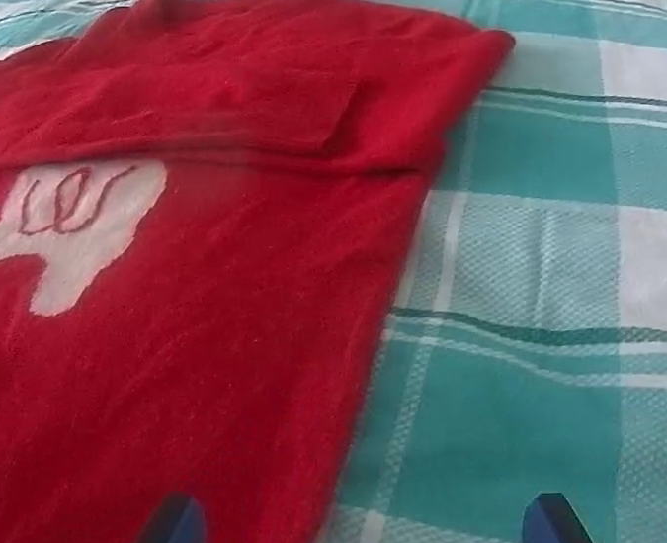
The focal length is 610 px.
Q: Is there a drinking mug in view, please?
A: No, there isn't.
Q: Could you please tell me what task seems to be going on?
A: The gripper seems to be folding or handling a red fabric item laid out on a cloth.
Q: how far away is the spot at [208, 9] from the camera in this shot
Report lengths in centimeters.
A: I'd estimate 44.7cm.
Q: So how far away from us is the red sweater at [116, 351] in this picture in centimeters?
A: 21.6cm.
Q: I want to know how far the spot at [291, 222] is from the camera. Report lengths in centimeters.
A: The camera is 26.2cm from the spot at [291, 222].
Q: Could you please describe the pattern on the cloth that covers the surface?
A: It has a plaid pattern of teal and white with thin dark green lines.
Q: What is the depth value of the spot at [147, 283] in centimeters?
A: It's roughly 24.1cm from the lens.
